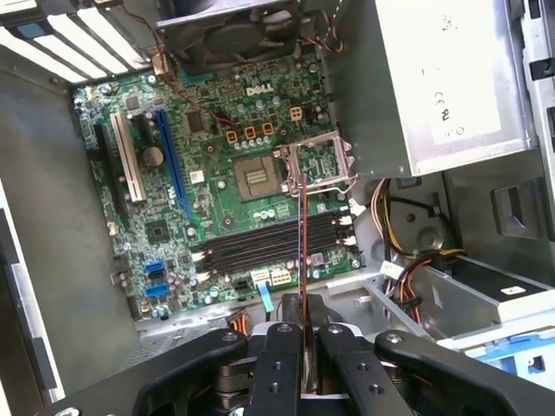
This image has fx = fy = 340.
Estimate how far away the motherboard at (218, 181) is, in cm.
33.6
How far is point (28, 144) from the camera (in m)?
0.260
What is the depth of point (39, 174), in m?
0.265
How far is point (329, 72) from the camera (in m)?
0.340
